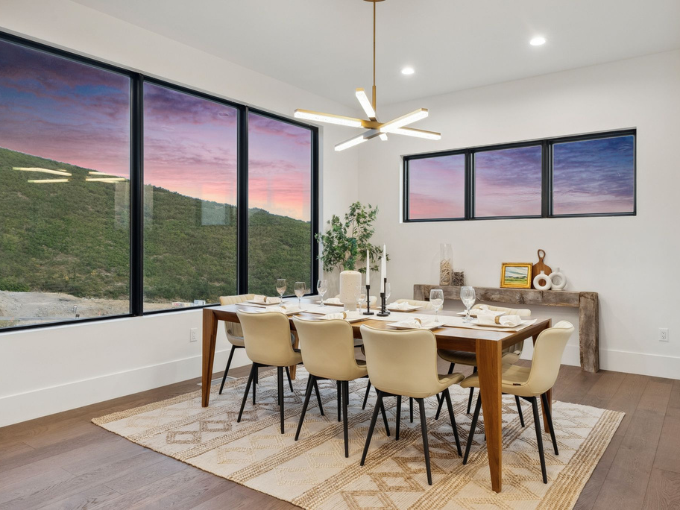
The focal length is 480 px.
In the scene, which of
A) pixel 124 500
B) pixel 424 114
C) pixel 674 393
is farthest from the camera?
pixel 674 393

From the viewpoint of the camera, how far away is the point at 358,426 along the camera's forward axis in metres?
3.13

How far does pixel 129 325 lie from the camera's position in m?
3.95

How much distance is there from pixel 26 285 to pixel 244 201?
86.6 inches

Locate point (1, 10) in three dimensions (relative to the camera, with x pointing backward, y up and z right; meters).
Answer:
(-3.23, 1.62, -2.24)

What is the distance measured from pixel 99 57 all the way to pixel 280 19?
1.44 metres

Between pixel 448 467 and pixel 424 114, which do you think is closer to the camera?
pixel 448 467

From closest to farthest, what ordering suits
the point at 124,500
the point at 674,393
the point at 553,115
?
the point at 124,500 < the point at 674,393 < the point at 553,115

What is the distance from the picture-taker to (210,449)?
2.80m

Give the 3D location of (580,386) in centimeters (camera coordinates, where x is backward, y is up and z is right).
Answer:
(-411, -113, 207)

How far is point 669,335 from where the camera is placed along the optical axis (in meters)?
4.39

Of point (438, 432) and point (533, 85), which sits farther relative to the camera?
point (533, 85)

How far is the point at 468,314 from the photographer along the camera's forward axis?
2938 millimetres

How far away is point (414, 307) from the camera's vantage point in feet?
11.7

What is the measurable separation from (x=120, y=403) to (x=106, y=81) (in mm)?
2561

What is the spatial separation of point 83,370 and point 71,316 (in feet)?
1.38

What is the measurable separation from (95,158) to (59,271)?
925 millimetres

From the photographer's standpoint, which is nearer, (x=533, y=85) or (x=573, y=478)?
(x=573, y=478)

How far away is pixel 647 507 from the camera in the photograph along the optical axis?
215 centimetres

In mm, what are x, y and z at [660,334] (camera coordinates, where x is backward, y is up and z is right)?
(-4433, -741, 2994)

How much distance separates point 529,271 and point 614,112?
5.76 ft

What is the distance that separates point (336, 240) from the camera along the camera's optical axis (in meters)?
5.90

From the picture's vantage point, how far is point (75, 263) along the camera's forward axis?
12.2 ft
